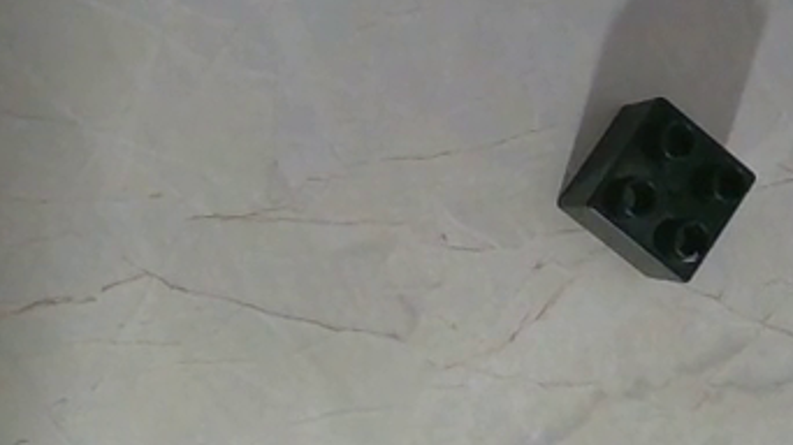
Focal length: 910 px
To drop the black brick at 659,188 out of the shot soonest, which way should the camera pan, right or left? Left
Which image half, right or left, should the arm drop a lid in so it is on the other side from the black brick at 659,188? Left
